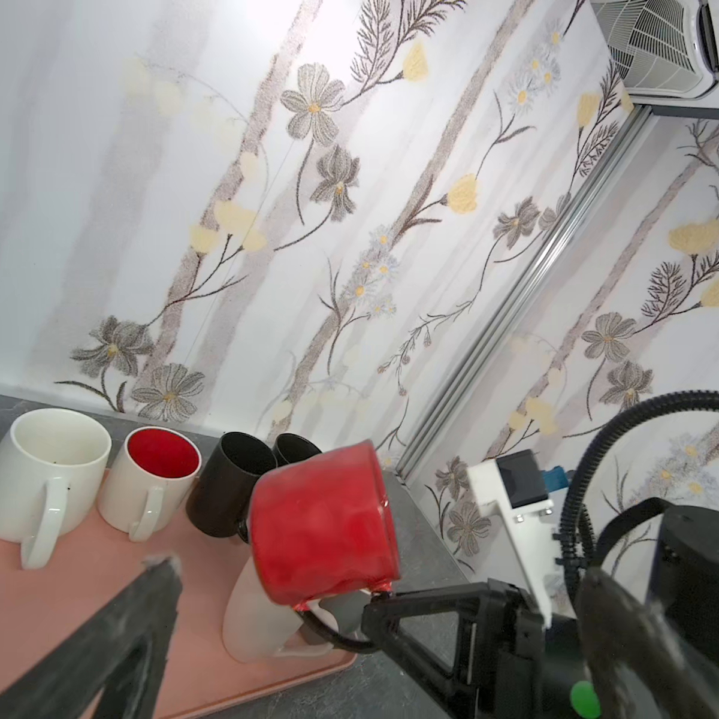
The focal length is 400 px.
The lateral offset of the handle at (36, 547) from the gripper fingertips is 27.9 cm left.
The sideways correction needed to align the end effector with the red mug is 3.0 cm left.
The forward offset of the red mug from the gripper's fingertips along the gripper's pointing direction is 11.6 cm.
To be level with the handle at (36, 547), the gripper must still advance 17.2 cm.
